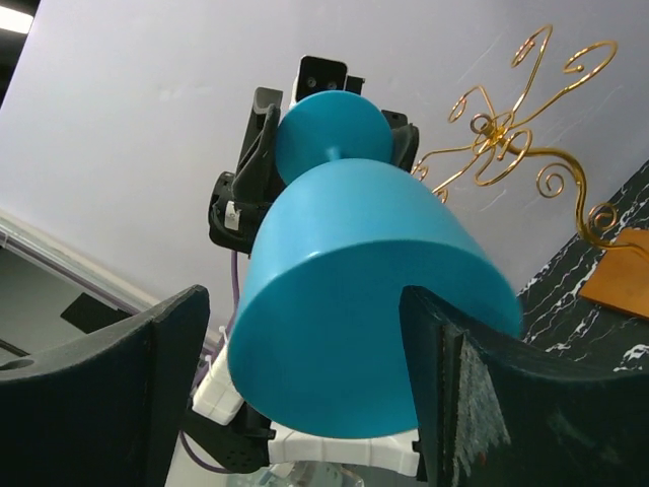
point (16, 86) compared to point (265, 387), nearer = point (265, 387)
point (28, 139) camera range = 697 mm
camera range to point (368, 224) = 108 mm
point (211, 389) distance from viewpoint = 471 mm
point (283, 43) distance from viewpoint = 633 mm
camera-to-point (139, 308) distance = 762 mm
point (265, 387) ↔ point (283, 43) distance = 633 mm
